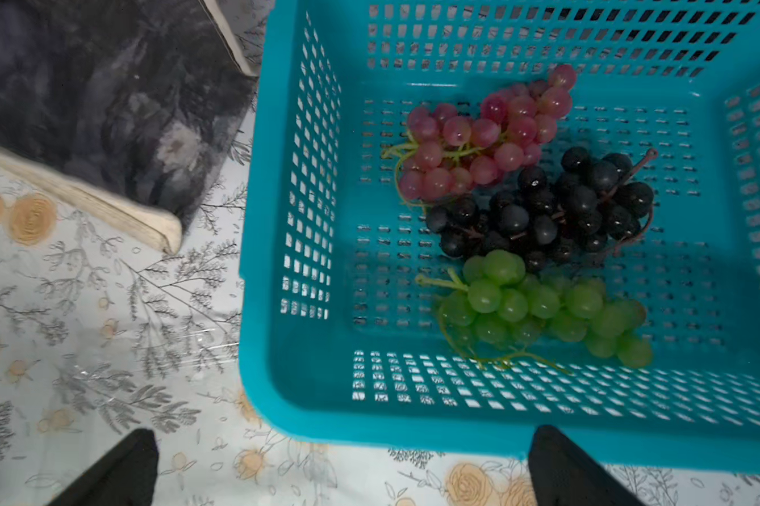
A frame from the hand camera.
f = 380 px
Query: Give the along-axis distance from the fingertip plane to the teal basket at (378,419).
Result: Approximately 5.0 cm.
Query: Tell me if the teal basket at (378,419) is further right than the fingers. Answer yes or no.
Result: Yes
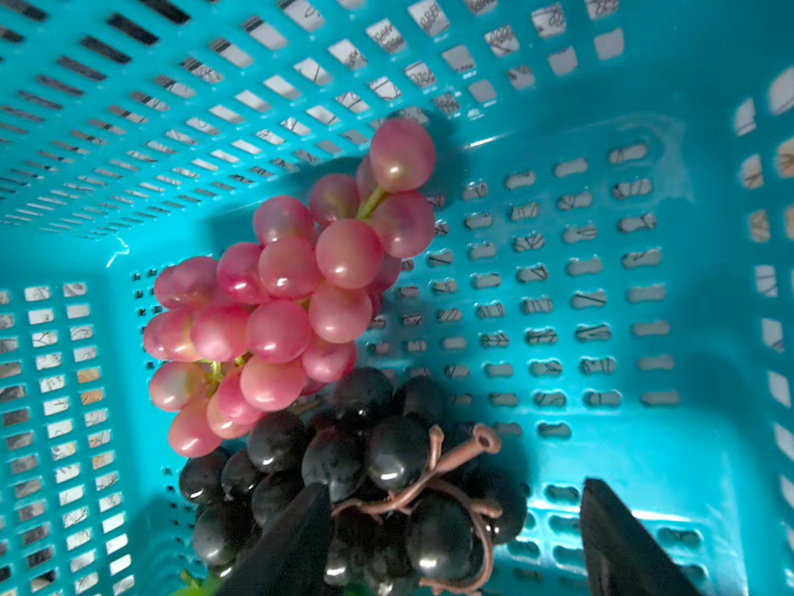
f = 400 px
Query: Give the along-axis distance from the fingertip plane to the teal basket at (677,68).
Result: Approximately 5.3 cm.
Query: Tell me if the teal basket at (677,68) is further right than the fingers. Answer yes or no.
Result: Yes
